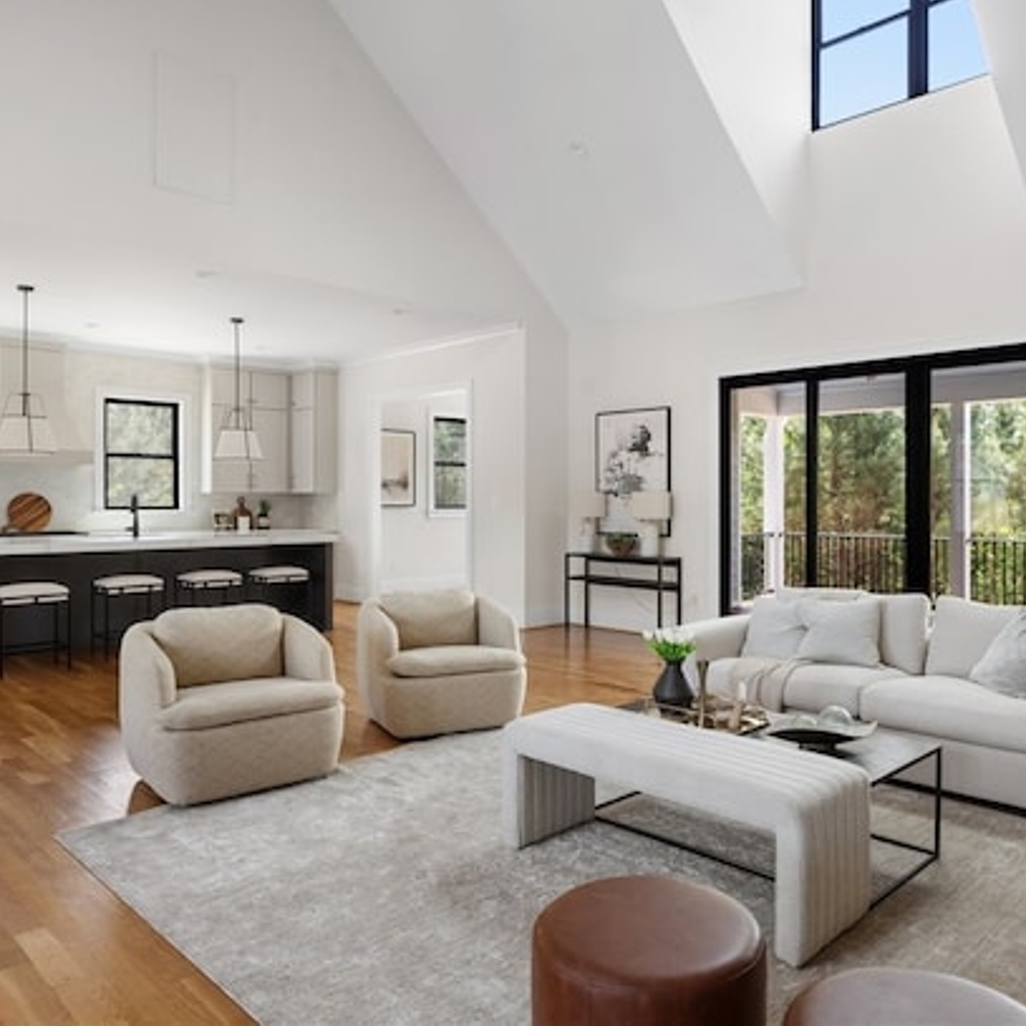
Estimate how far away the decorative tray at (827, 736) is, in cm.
331.2
